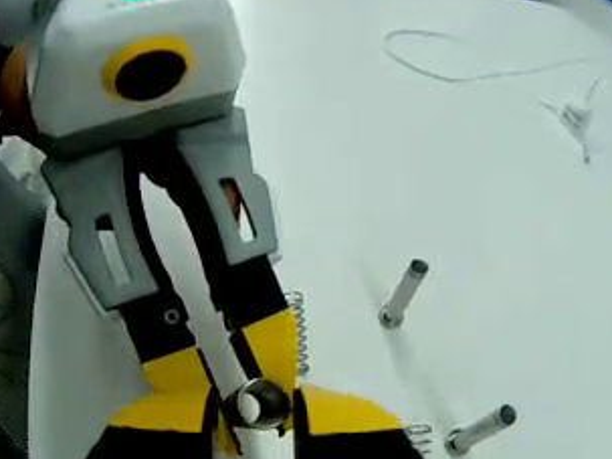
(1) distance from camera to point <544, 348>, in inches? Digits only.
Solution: 10.5
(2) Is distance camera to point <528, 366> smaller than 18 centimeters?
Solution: no
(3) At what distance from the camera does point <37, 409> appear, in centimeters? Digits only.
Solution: 19.8
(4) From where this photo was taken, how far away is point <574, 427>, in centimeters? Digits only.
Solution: 22.7
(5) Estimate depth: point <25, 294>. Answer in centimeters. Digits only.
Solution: 25.9
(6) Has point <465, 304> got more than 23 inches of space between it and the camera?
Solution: no
